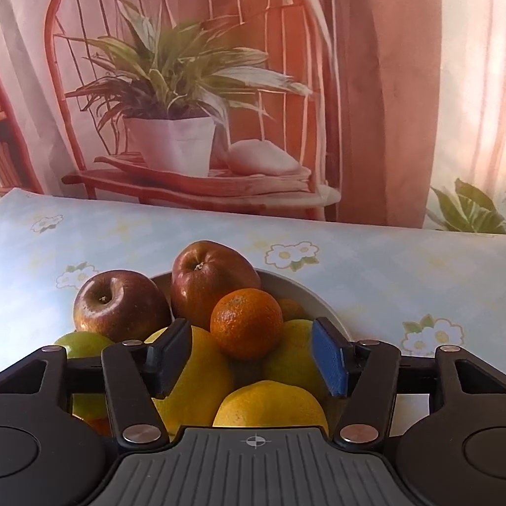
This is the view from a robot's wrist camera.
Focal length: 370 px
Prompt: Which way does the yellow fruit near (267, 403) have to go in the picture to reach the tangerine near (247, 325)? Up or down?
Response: up

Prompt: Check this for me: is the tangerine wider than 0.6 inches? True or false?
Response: True.

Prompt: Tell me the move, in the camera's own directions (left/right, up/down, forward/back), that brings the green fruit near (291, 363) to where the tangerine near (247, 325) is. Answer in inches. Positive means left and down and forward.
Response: (0.9, -0.8, -0.1)

